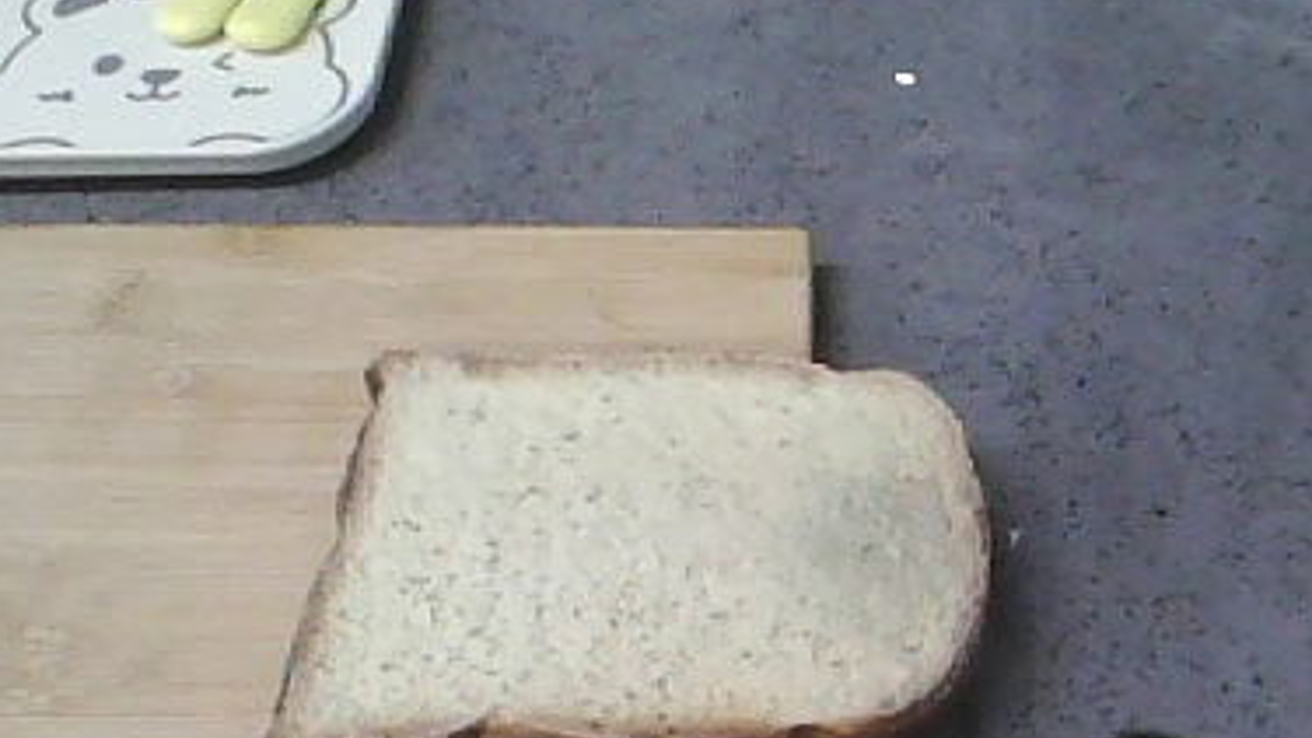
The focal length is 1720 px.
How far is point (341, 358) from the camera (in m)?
0.42
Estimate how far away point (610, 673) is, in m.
0.34
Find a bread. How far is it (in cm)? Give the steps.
Location: (652, 578)
Opposite edges: (316, 580), (984, 580)
Size in pixels = 984 - 316 = 668 px
Real size ≈ 13.6 cm
Depth = focal length × real size / size in pixels = 1720 × 13.6 / 668 = 35.0 cm
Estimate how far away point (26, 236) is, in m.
0.45
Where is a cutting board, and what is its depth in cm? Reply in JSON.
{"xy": [15, 470], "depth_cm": 39.5}
